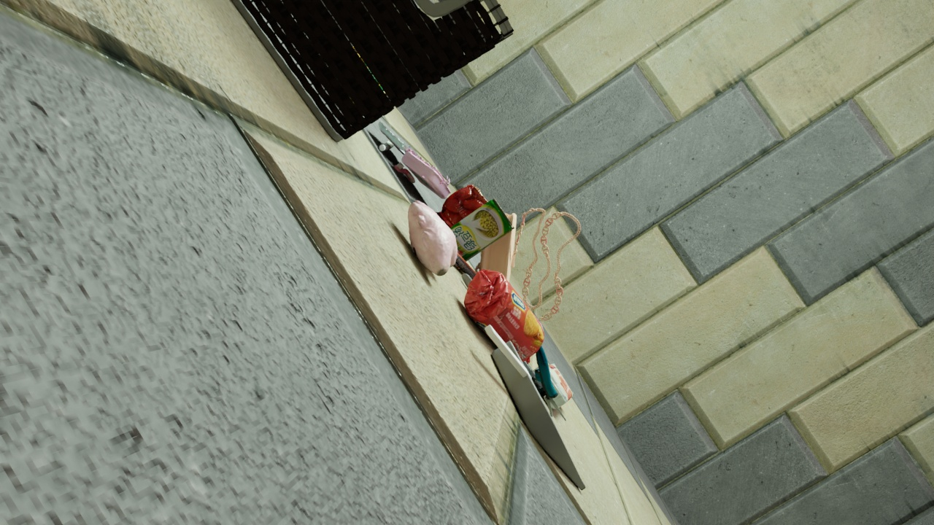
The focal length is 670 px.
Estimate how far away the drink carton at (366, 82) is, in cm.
124.2
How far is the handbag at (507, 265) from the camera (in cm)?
126.4
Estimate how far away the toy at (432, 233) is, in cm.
82.4
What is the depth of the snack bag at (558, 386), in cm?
123.3
